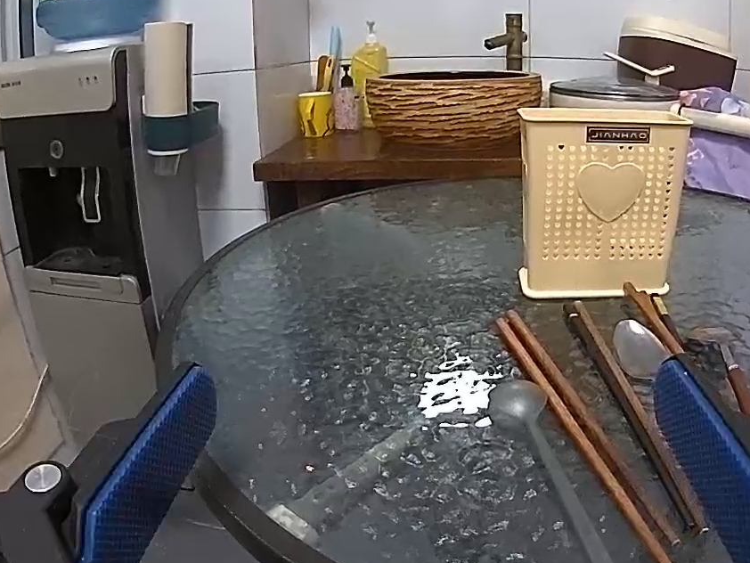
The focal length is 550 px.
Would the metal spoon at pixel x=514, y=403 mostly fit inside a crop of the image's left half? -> No
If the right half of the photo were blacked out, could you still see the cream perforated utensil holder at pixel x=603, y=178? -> No
